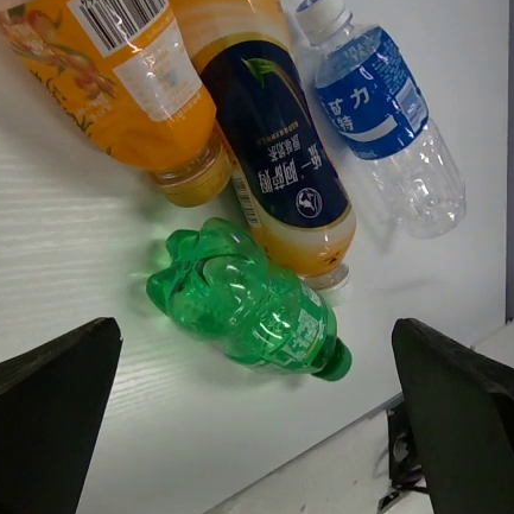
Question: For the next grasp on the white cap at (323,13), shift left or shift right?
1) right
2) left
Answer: 1) right

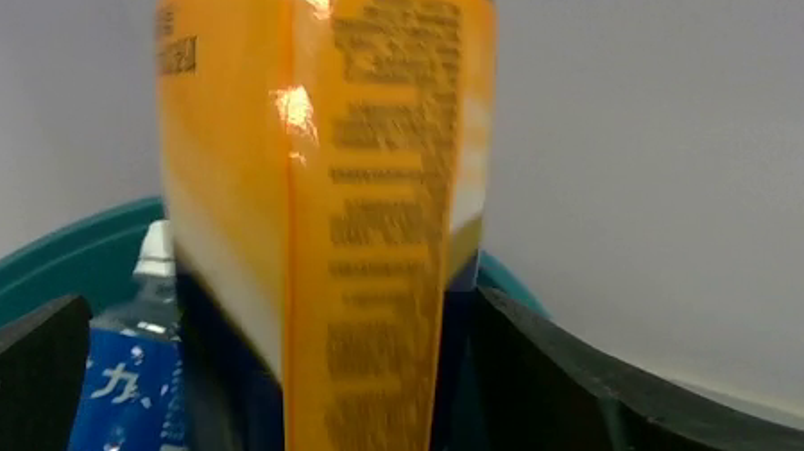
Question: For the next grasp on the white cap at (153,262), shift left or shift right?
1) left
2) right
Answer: 1) left

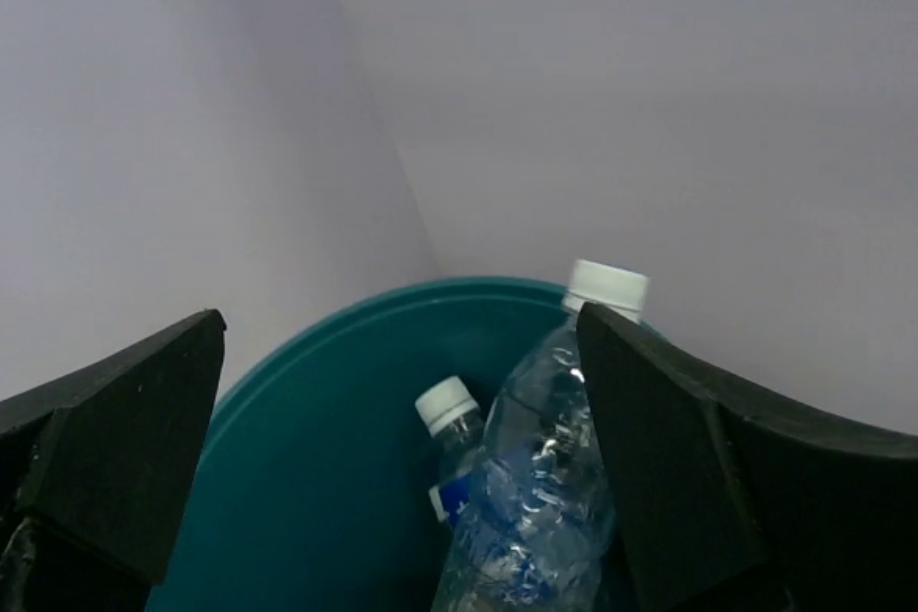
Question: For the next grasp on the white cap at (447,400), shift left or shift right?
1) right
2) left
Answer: 1) right

